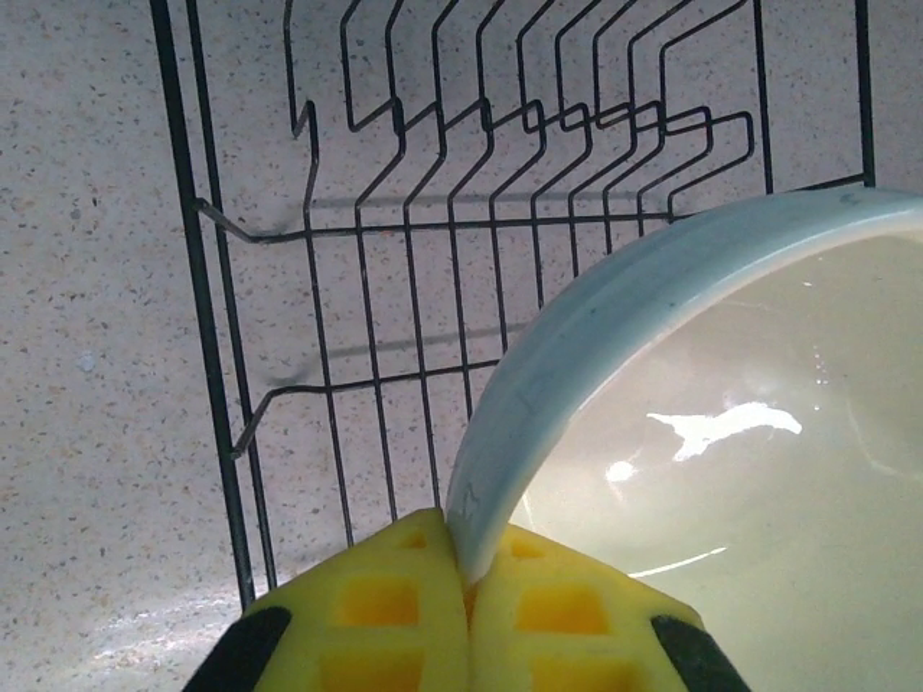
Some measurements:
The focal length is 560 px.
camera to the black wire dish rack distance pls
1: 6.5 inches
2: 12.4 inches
2
